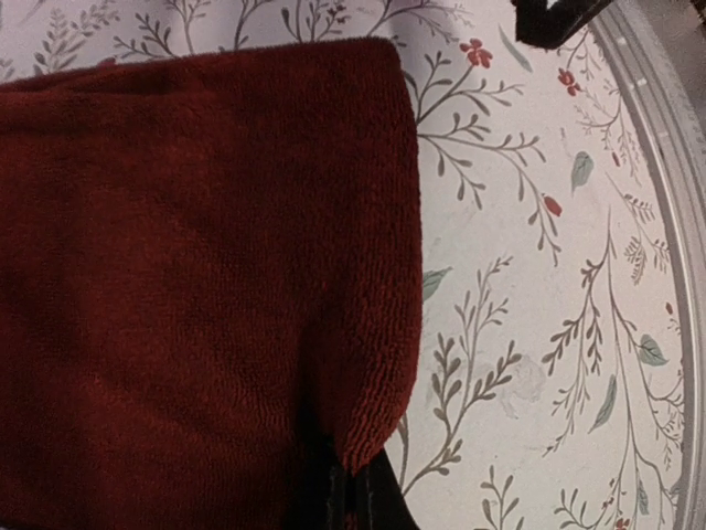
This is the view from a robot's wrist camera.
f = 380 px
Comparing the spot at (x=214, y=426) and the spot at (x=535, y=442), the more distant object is the spot at (x=535, y=442).
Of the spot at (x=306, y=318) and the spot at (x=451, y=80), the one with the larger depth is the spot at (x=451, y=80).
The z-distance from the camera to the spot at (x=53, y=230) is 82 mm.
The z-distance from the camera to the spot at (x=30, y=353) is 73 mm.
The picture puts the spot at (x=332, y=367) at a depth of 87 mm.
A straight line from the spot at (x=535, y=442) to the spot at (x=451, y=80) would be 147 mm long.
